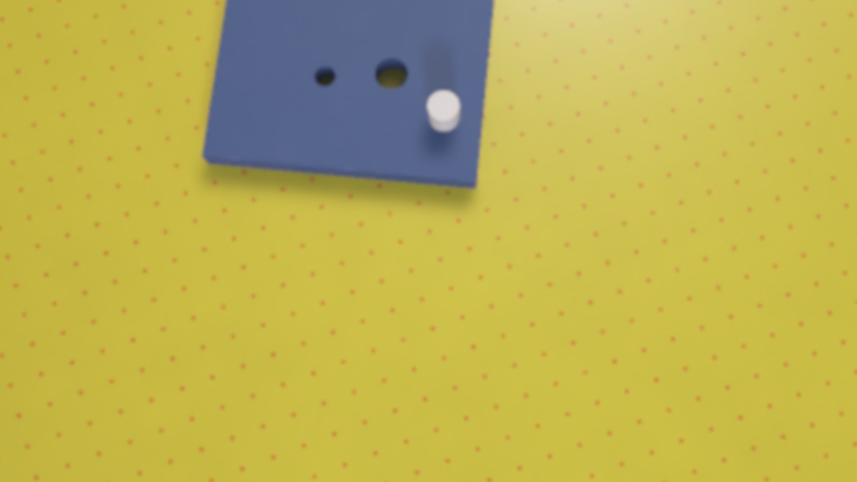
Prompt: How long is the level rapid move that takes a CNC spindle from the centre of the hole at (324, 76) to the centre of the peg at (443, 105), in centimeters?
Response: 4.5cm.

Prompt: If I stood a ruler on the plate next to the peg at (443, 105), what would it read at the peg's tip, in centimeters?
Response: 1.2cm.

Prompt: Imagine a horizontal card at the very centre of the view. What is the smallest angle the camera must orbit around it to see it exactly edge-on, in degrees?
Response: 78 deg.

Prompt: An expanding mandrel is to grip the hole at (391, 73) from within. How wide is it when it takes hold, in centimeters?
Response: 1.2cm.

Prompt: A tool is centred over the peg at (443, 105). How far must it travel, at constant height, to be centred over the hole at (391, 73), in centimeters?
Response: 2.5cm.

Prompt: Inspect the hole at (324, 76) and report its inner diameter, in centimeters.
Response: 0.8cm.

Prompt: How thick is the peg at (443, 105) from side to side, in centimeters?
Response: 1.1cm.

